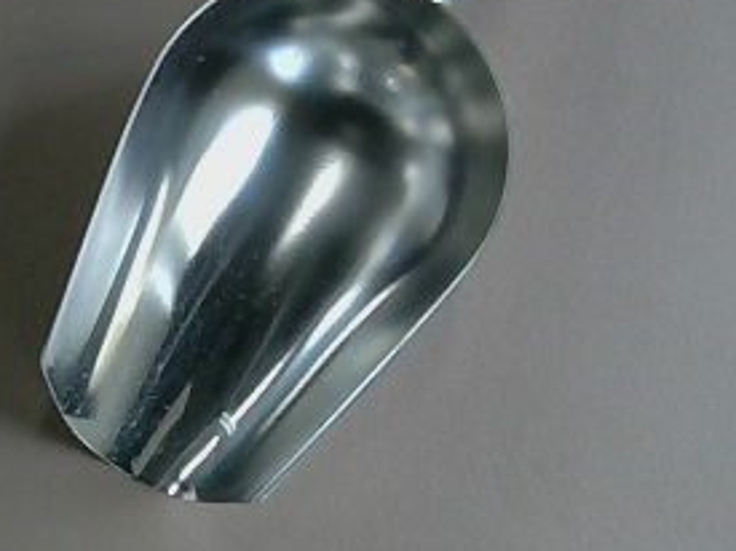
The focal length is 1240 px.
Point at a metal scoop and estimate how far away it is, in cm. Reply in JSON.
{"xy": [306, 180], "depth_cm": 34.1}
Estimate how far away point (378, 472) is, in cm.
35.1
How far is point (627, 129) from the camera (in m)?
0.369
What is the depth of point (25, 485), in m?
0.345
